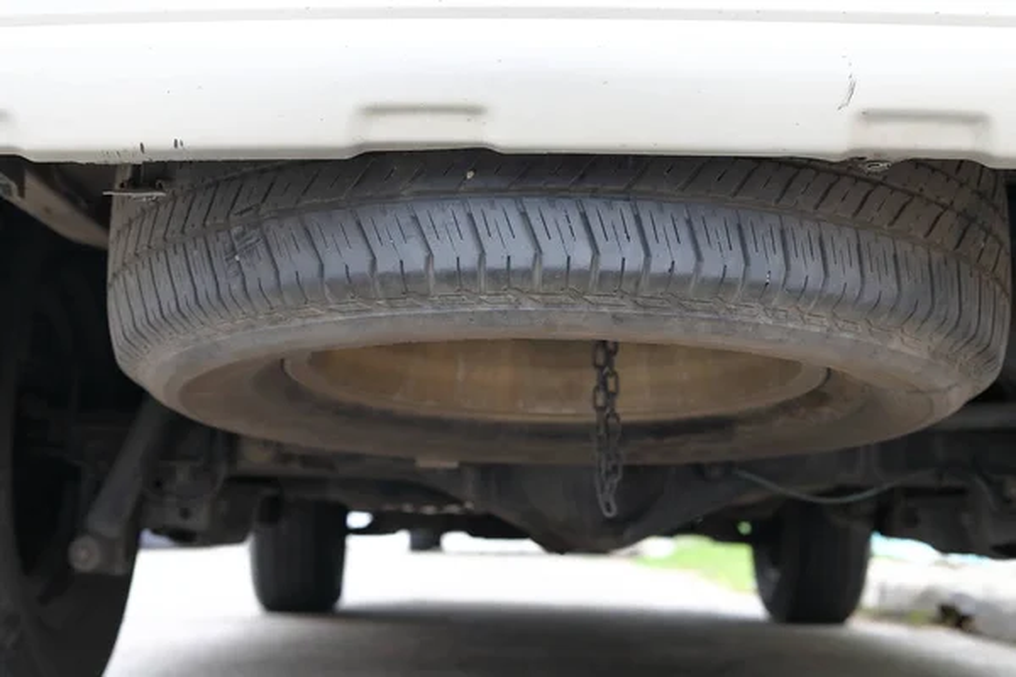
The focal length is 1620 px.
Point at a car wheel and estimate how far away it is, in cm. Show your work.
Position in the image: (551, 280)
Opposite edges: (110, 300), (1004, 300)
Apparent size = 1004 - 110 = 894 px
Actual size: about 60.0 cm
Depth = focal length * actual size / apparent size = 1620 * 60.0 / 894 = 108.7 cm
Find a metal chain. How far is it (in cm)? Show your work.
Position in the image: (607, 427)
Opposite edges: (605, 341), (610, 517)
Apparent size = sqrt((610 - 605)^2 + (517 - 341)^2) = 176 px
Actual size: about 14.4 cm
Depth = focal length * actual size / apparent size = 1620 * 14.4 / 176 = 132.5 cm
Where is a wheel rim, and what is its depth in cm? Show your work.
Position in the image: (549, 381)
Opposite edges: (290, 376), (818, 381)
Apparent size = sqrt((818 - 290)^2 + (381 - 376)^2) = 528 px
Actual size: about 47.1 cm
Depth = focal length * actual size / apparent size = 1620 * 47.1 / 528 = 144.5 cm
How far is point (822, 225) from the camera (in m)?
1.060
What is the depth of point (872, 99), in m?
0.976
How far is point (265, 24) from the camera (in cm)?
98.6
